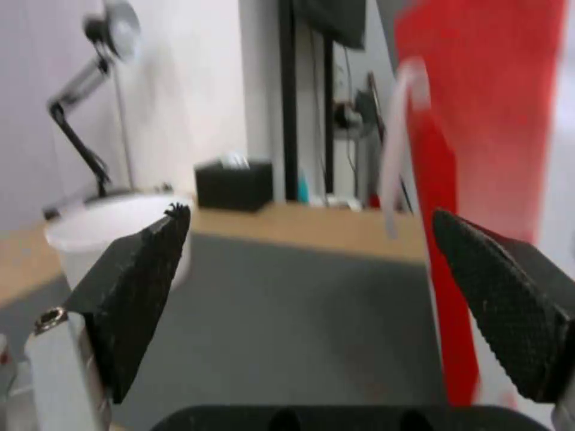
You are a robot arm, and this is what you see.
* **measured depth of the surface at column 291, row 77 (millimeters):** 958
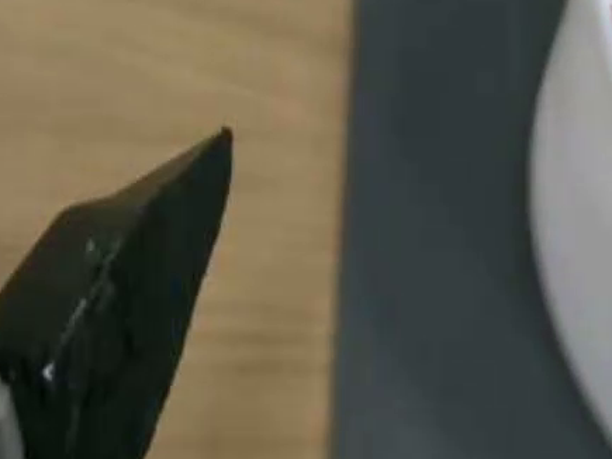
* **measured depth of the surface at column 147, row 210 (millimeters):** 105
